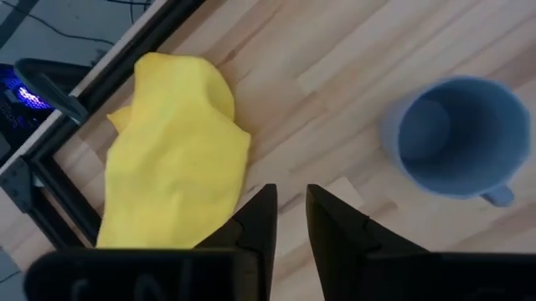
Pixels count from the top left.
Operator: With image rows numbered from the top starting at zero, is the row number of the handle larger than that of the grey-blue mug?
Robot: yes
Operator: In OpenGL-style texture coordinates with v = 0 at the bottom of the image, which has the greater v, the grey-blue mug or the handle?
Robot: the grey-blue mug
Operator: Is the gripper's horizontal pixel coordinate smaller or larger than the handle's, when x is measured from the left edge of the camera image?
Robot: smaller
